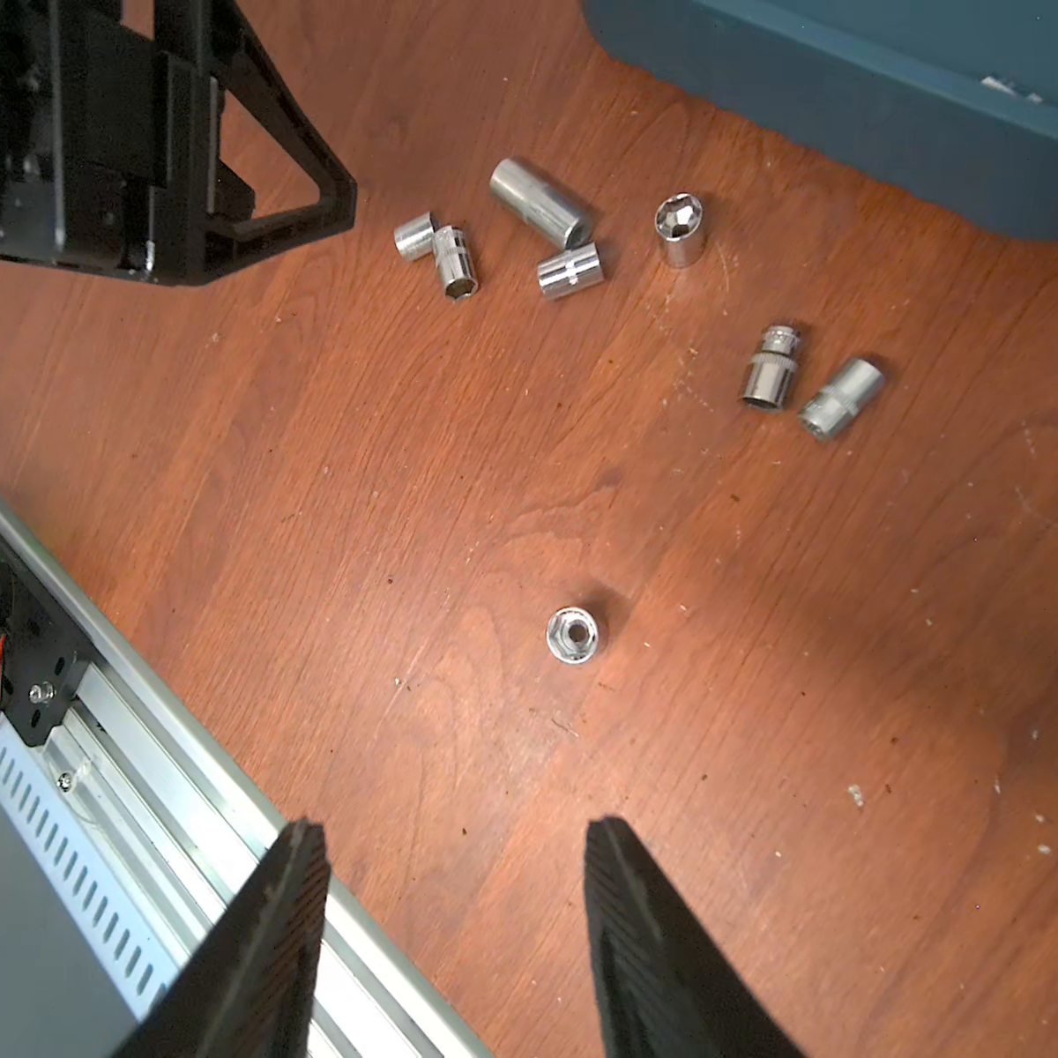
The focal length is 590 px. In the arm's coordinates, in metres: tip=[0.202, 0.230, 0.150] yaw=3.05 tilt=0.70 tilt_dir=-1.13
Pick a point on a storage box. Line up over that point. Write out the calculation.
Storage box: at (924, 120)
Where the gripper would land: (616, 715)
Error right in the picture ≈ 0.094 m
Error up in the picture ≈ 0.159 m
Picture right, in the arm's axes = (cos(yaw), sin(yaw)) = (cos(3.05), sin(3.05)) = (-0.996, 0.091)
Picture up, in the arm's axes = (-sin(yaw), cos(yaw)) = (-0.091, -0.996)
Move = error right × picture right + error up × picture up = 0.094 × (-0.996, 0.091) + 0.159 × (-0.091, -0.996) = (-0.108, -0.150) m
Target = tip + move = (0.202, 0.230) + (-0.108, -0.150) = (0.094, 0.080) m
Length of the move = √((-0.108)² + (-0.150)²) = 0.185 m
Lined up already (within 0.02 m)? 0.185 ≥ 0.02, so no
